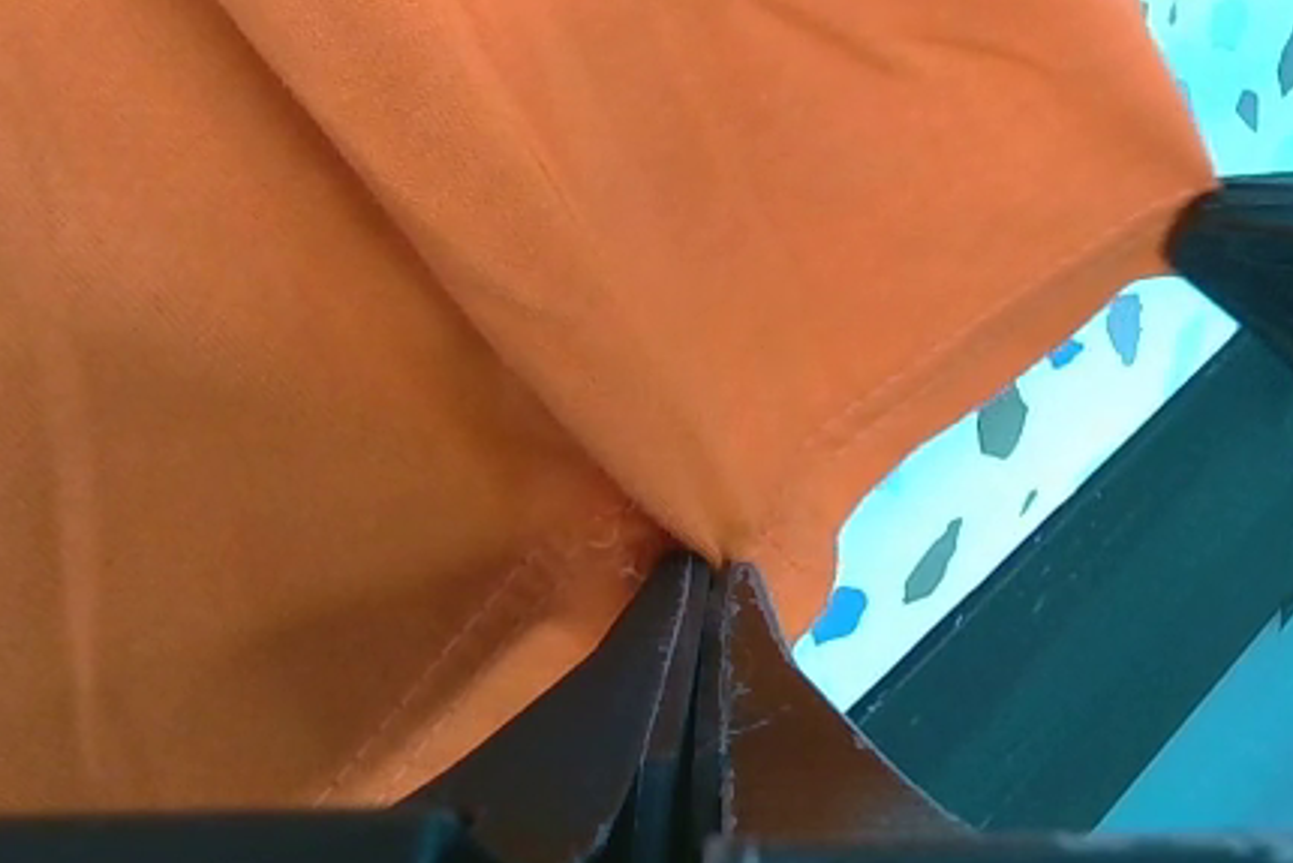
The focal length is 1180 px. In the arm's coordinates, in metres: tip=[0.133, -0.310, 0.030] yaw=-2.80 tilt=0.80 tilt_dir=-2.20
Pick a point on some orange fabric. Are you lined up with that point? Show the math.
Orange fabric: pixel (437, 133)
Spot straight below the gripper: (628, 522)
Offset right in the image ≈ -0.026 m
Offset up in the image ≈ 0.058 m
Image right, in the arm's axes = (cos(yaw), sin(yaw)) = (cos(-2.80), sin(-2.80)) = (-0.942, -0.335)
Image up, in the arm's axes = (-sin(yaw), cos(yaw)) = (0.335, -0.942)
Move = offset right * image right + offset up * image up = -0.026 * (-0.942, -0.335) + 0.058 * (0.335, -0.942) = (0.044, -0.046) m
New position = tip + move = (0.133, -0.310) + (0.044, -0.046) = (0.177, -0.356) m
Distance to move = sqrt(0.044^2 + (-0.046)^2) = 0.064 m
Lined up (within 0.02 m)? 0.064 >= 0.02, so no
